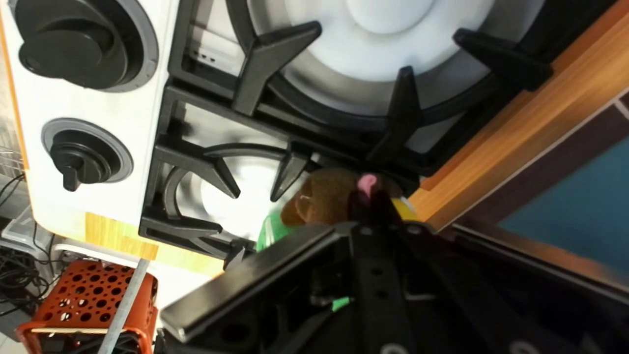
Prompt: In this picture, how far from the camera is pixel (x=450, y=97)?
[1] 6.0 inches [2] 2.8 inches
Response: [1] 6.0 inches

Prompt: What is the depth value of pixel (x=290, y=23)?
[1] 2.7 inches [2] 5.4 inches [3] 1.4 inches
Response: [2] 5.4 inches

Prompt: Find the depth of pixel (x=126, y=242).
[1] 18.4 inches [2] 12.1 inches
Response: [2] 12.1 inches

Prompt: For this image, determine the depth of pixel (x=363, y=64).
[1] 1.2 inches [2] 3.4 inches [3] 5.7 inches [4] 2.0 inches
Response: [3] 5.7 inches

